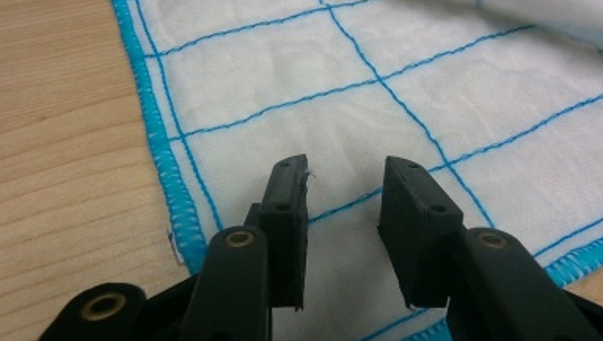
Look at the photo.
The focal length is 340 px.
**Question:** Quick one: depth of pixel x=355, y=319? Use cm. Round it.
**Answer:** 10 cm

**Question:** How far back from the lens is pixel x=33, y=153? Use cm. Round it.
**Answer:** 13 cm

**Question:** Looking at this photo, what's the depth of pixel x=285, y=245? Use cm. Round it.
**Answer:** 7 cm

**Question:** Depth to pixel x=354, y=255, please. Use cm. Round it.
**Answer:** 10 cm

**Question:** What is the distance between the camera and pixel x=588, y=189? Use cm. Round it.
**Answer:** 11 cm

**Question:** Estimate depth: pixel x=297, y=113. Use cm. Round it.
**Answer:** 13 cm

